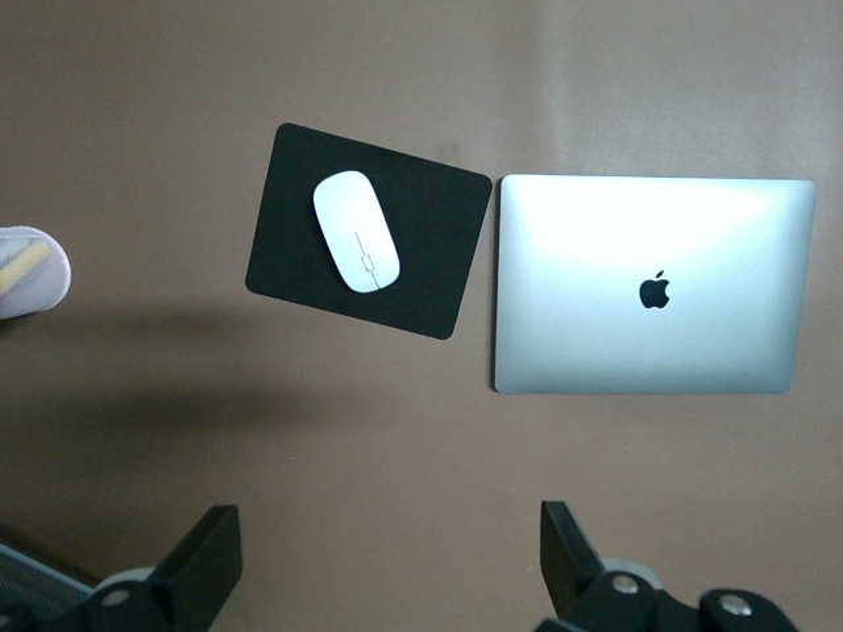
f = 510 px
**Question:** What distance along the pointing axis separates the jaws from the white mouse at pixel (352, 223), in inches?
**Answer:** approx. 12.2in

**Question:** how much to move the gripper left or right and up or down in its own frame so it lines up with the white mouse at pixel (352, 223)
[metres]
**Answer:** left: 0.057m / up: 0.125m

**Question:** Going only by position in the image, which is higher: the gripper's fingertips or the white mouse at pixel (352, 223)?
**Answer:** the white mouse at pixel (352, 223)

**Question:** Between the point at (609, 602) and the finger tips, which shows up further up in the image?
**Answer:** the finger tips

